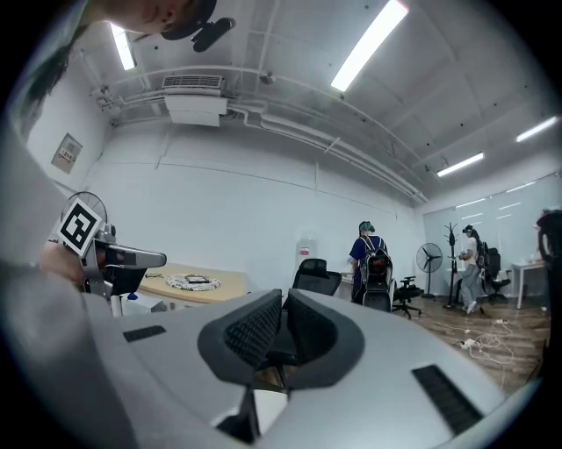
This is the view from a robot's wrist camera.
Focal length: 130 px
z offset the surface at x=219, y=110 from the surface at x=193, y=270	0.2m
the surface at x=277, y=167 z-depth	2.1m
the surface at x=343, y=190 depth from viewpoint	2.4m
the surface at x=231, y=281 or the surface at x=183, y=131 in front	the surface at x=231, y=281
